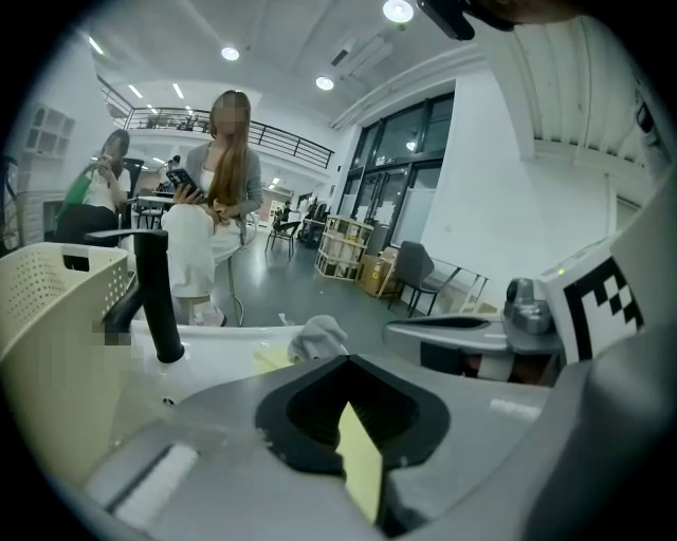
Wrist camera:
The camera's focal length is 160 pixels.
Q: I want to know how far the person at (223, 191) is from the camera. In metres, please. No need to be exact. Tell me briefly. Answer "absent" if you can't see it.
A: Around 0.6 m.
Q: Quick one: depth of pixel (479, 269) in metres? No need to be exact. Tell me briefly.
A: 1.6 m or so.
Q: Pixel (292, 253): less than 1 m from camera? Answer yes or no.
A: no
